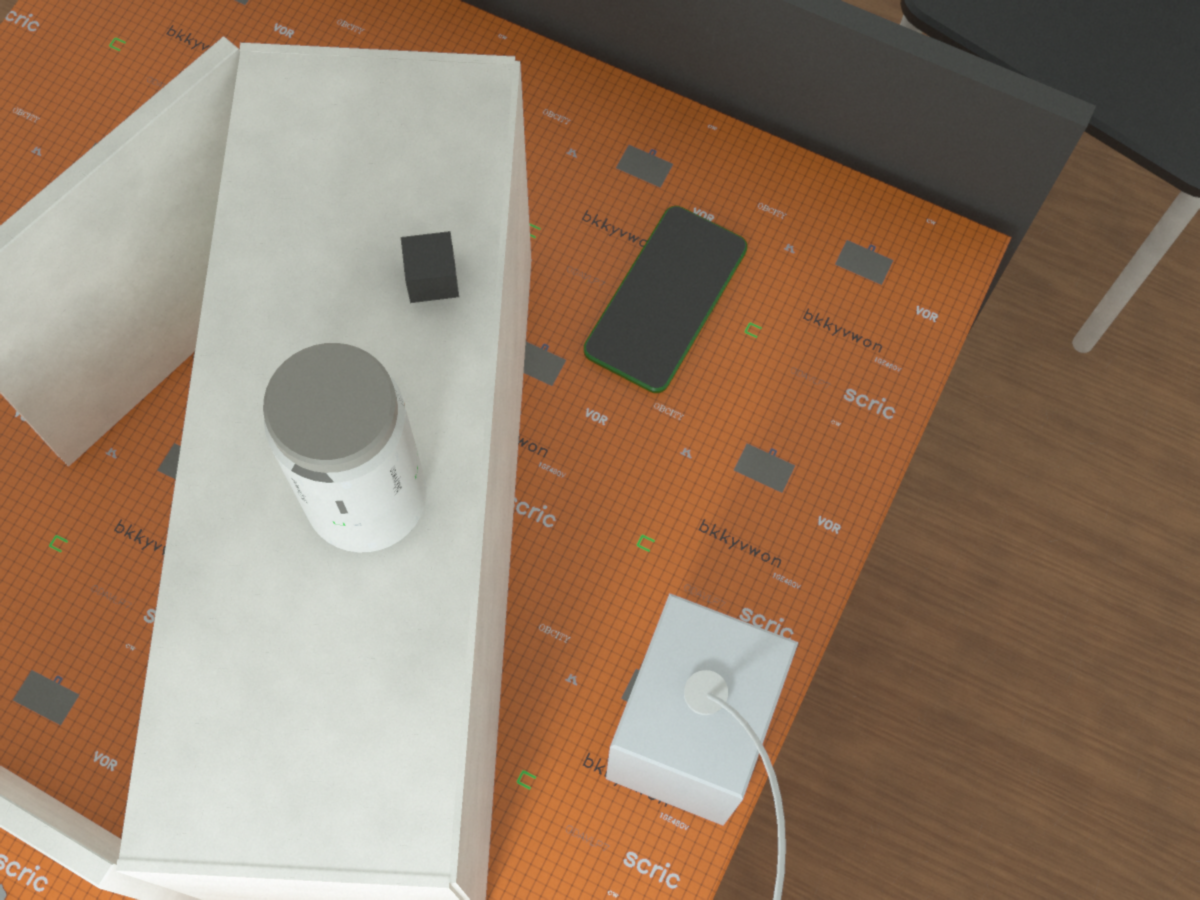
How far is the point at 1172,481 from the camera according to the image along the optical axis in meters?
2.102

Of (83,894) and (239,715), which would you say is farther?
(83,894)

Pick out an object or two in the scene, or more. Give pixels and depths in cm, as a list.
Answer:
- phone (665,299): 125.2 cm
- block (429,267): 92.3 cm

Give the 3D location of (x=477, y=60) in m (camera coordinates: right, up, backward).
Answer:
(-0.079, 0.250, -1.007)

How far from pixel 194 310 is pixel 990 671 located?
121.4 centimetres

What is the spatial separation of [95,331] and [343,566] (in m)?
0.333

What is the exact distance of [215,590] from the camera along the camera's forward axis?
88.5 cm

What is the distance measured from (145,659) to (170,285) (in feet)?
0.903

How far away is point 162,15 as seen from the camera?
53.01 inches

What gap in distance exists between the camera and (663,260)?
1.264 metres

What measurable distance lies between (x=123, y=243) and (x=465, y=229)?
0.254m

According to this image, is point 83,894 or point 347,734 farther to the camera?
point 83,894

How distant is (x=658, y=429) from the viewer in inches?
48.14

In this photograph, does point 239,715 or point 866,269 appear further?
point 866,269

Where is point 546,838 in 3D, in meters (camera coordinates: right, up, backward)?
(-0.038, -0.276, -1.114)

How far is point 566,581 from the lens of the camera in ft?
3.870

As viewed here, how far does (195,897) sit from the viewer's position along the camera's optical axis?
1.017 m

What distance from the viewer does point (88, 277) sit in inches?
41.34
